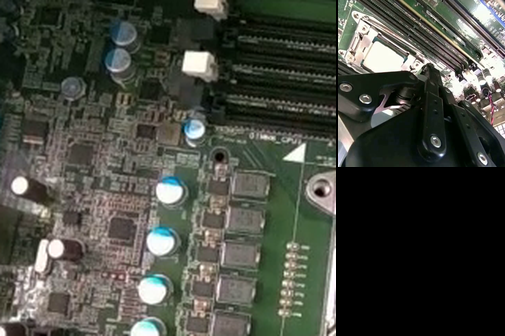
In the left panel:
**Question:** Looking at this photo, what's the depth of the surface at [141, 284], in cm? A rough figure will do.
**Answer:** 18 cm

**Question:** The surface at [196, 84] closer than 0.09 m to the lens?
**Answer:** no

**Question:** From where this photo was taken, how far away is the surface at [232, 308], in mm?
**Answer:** 185 mm

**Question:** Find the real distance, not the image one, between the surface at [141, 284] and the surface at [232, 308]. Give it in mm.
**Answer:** 28 mm

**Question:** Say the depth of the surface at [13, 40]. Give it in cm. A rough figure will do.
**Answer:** 21 cm

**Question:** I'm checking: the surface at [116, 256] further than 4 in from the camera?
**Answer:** yes

